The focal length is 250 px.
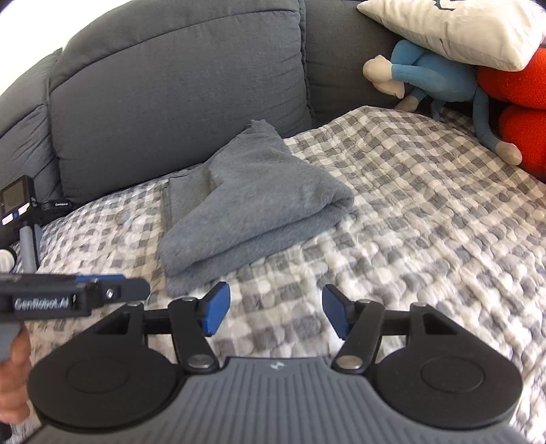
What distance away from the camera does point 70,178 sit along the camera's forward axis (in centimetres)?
37.5

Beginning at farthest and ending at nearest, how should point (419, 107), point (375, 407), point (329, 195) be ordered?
point (419, 107)
point (329, 195)
point (375, 407)

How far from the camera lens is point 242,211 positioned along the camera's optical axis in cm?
22.7

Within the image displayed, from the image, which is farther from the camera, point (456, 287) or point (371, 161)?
point (371, 161)

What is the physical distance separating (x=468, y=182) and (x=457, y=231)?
103 millimetres

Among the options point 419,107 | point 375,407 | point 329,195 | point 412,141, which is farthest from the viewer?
point 419,107

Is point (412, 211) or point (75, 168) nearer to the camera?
point (412, 211)

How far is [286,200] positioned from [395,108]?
374 mm

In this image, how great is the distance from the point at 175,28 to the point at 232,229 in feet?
1.30

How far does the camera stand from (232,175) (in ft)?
1.00

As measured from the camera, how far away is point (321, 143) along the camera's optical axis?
0.37m

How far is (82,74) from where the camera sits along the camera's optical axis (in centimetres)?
32.3

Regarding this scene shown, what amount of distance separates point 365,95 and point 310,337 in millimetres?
450

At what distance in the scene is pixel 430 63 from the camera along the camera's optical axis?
318 mm

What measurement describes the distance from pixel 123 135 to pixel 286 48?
1.037ft

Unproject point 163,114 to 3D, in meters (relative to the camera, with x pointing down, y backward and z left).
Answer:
(-0.179, -0.352, 0.179)

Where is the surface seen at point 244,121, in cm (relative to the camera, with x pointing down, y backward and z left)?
(-17.0, -38.3, 4.9)

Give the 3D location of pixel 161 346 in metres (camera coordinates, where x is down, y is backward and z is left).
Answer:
(0.092, -0.165, 0.087)

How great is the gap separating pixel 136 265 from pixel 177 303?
20.8 centimetres

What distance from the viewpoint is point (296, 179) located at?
0.810ft

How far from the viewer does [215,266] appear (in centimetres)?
21.3

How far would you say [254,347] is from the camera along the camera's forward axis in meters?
0.16

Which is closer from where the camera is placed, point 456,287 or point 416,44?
point 456,287
